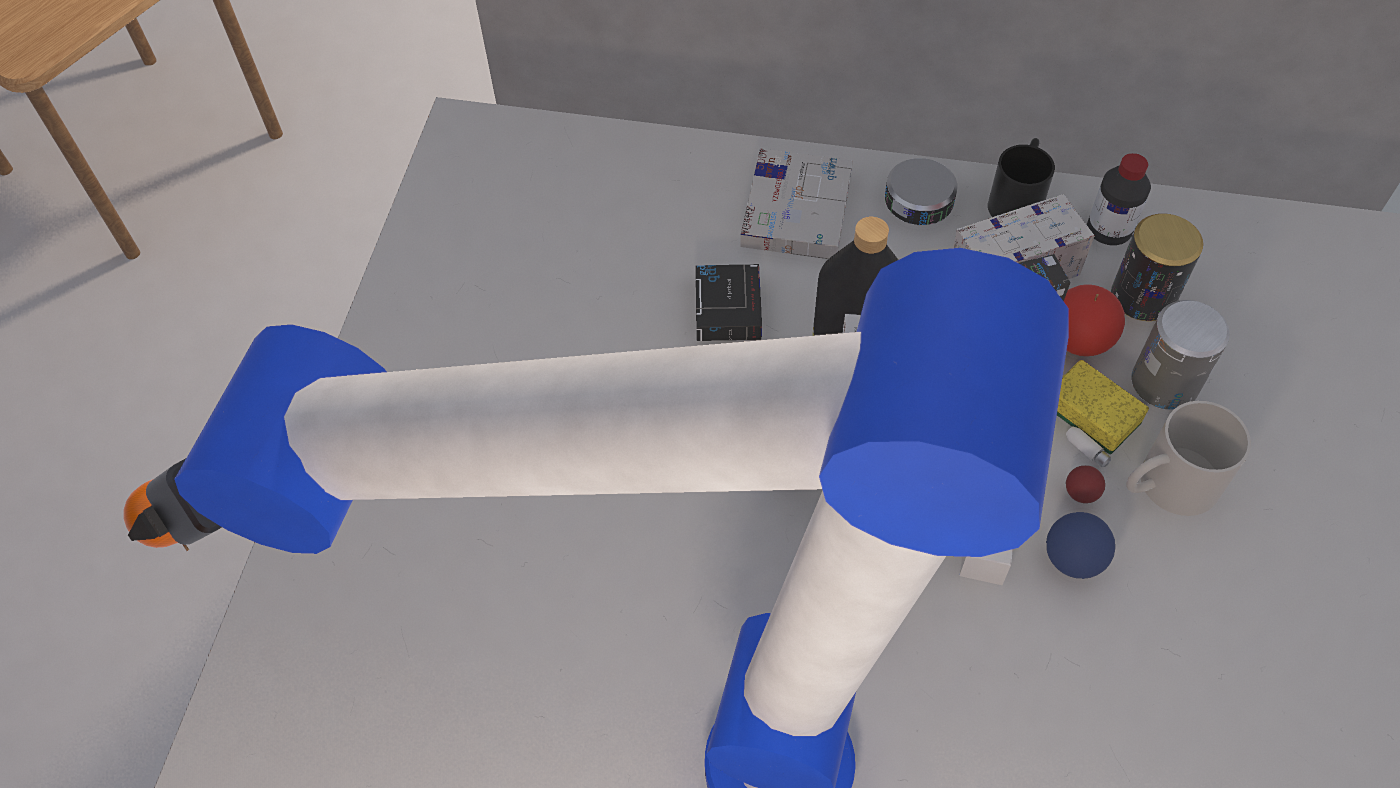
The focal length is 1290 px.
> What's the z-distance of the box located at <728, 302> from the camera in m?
Approximately 1.47m.
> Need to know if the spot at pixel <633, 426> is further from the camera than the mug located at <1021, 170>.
Nope.
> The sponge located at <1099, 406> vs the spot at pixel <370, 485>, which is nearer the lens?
The spot at pixel <370, 485> sits closer.
